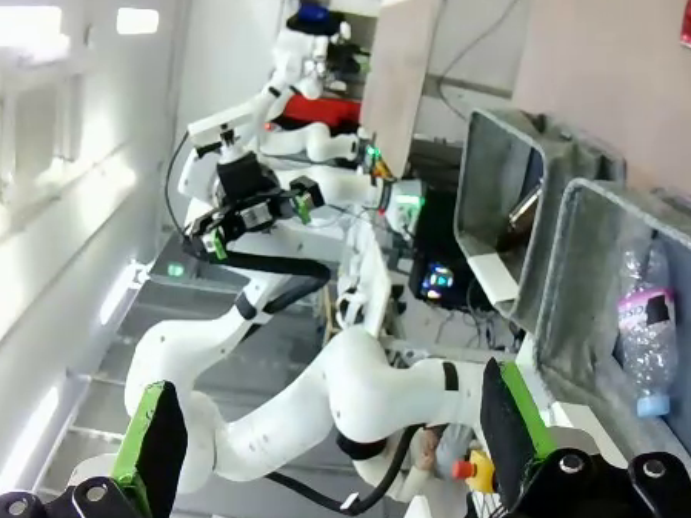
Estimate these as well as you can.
* **relative depth point x=240, y=65 wrt point x=231, y=208:** 484 centimeters
* **distance point x=51, y=295 to point x=3, y=151:** 115 centimeters
* **point x=3, y=151 z distance from camera:** 238 centimeters
* **point x=148, y=366 depth:** 81 centimeters
* **point x=396, y=174 camera range:** 188 centimeters
* **camera depth of point x=51, y=295:** 321 centimeters
* **point x=277, y=179 distance from point x=231, y=208:** 7 centimeters
* **distance between point x=396, y=174 and point x=148, y=366:** 125 centimeters
